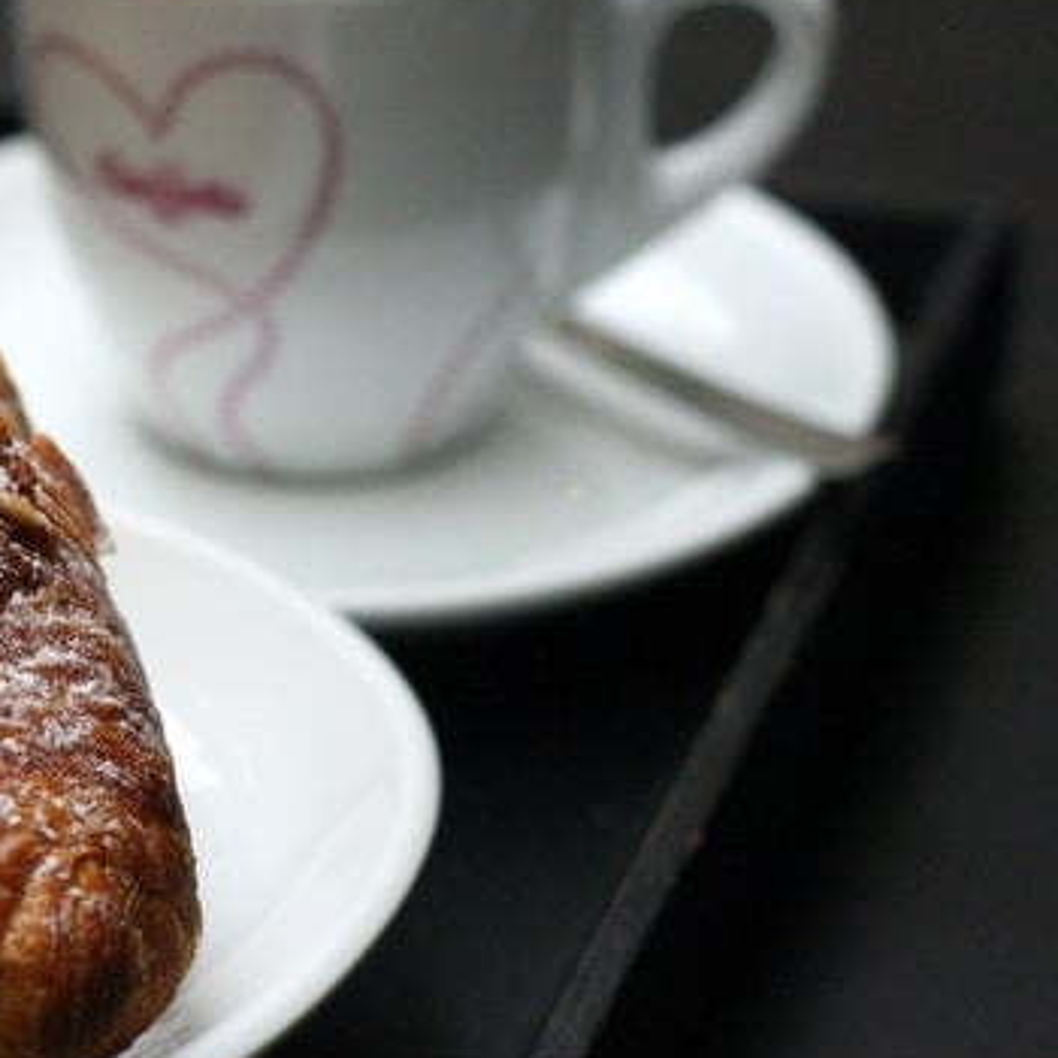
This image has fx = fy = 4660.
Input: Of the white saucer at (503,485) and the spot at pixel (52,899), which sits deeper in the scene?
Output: white saucer at (503,485)
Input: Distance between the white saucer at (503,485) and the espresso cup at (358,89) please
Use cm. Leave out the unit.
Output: 6.2
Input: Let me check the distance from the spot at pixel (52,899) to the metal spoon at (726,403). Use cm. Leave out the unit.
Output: 19.9
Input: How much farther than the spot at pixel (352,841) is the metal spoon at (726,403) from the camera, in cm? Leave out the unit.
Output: 12.7
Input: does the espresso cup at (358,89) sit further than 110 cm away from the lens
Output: No.
